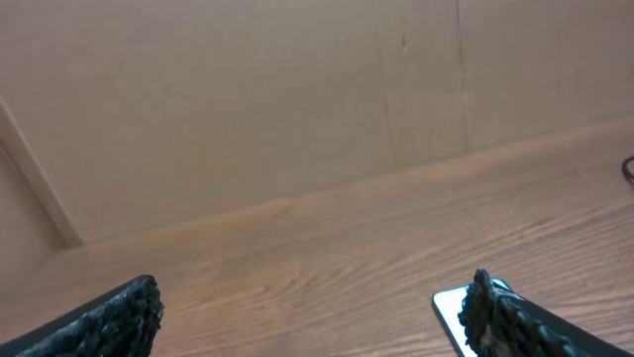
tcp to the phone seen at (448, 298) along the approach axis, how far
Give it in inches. Along the tool axis, the phone seen at (448, 298) sits beyond the tool tip by 7 in.
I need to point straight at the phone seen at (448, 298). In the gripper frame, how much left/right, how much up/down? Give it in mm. To line the gripper up with the phone seen at (448, 298) in its own frame, it should move 132 mm right and 180 mm down.
